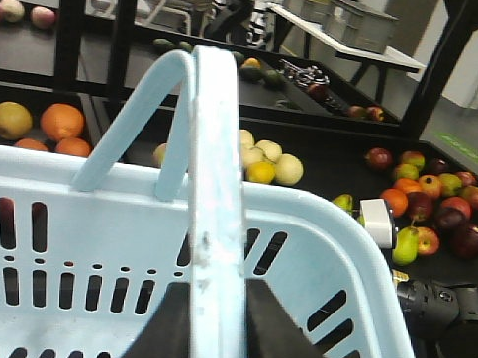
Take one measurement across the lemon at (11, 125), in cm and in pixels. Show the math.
Actual size ≈ 7.9 cm
Endpoints: (11, 102), (11, 139)
Apparent size = 139 − 102 = 37 px
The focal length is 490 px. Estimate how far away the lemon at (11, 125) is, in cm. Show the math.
Distance from the camera = focal length × actual size ÷ apparent size = 490 × 7.9 ÷ 37 = 104.6 cm
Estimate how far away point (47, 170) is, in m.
0.233
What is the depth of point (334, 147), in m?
1.556
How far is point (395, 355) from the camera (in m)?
0.217
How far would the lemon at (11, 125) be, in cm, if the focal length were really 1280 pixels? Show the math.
Distance from the camera = focal length × actual size ÷ apparent size = 1280 × 7.9 ÷ 37 = 273.3 cm
